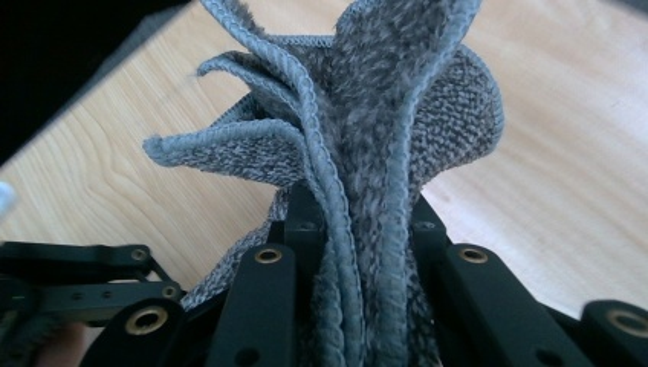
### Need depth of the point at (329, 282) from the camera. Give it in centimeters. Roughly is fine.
Around 7 cm.

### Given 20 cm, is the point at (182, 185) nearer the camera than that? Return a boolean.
False

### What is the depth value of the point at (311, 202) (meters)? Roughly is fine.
Around 0.09 m.

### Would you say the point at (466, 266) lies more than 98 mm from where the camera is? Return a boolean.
False

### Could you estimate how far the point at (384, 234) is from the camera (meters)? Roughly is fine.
Around 0.07 m.

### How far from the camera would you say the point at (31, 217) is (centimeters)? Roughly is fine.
Around 29 cm.

